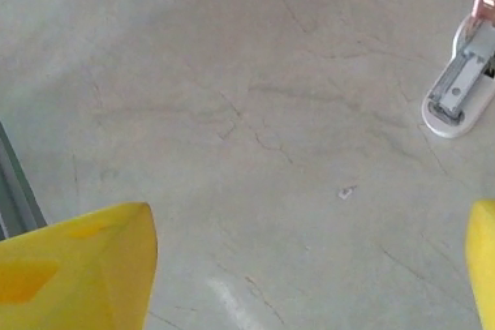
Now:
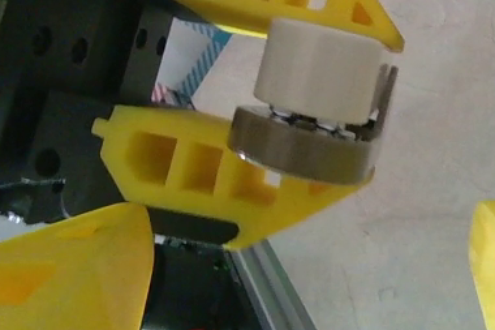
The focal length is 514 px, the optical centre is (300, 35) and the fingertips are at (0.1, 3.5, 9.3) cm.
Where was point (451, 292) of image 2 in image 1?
[161, 171]
